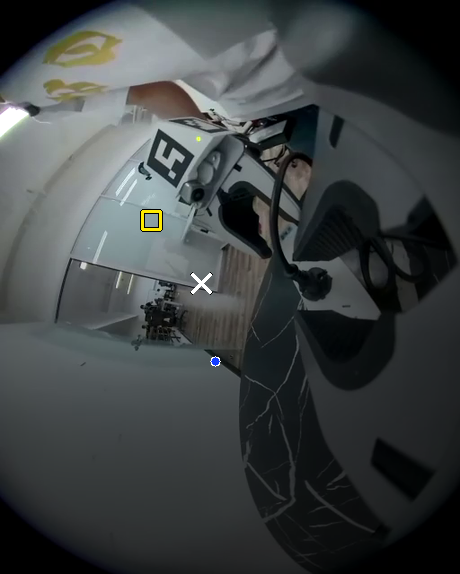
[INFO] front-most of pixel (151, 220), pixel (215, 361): Pixel (215, 361).
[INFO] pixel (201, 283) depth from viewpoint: 2.10m.
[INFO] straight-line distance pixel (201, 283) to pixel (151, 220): 1.38m.
